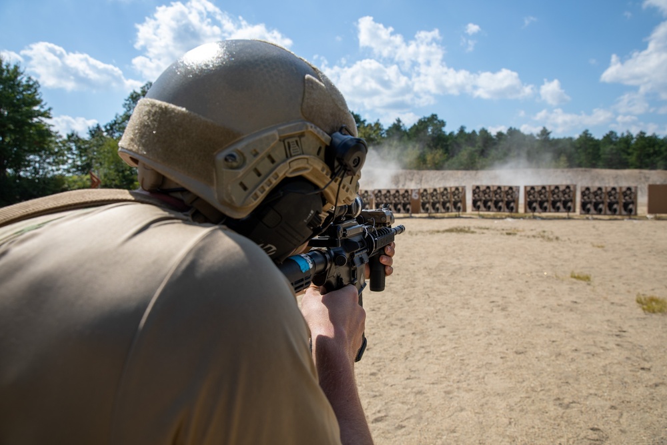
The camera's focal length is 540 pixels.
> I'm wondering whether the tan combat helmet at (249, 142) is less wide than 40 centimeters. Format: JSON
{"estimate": true}
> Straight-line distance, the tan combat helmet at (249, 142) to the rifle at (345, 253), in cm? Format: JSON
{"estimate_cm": 38.3}
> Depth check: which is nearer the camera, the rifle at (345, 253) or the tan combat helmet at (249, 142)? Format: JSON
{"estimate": "tan combat helmet"}
